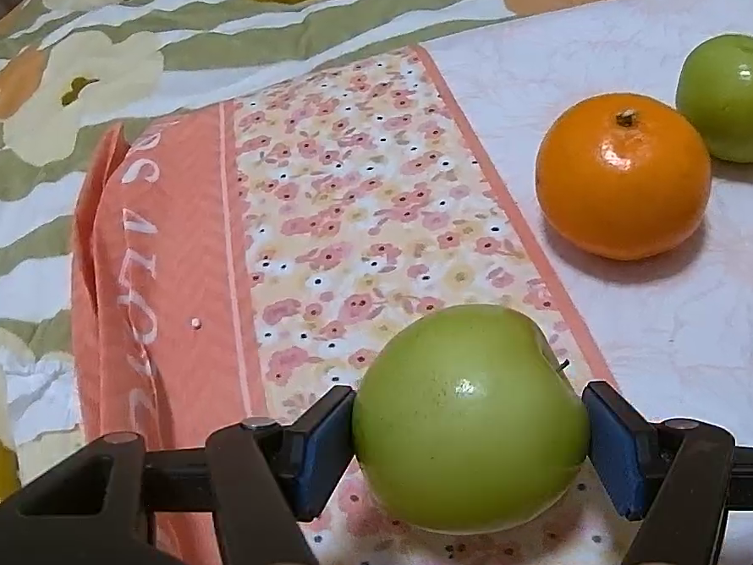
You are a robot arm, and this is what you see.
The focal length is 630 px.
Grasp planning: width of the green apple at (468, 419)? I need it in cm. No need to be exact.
5 centimeters
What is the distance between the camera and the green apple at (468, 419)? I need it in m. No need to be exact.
0.12 meters
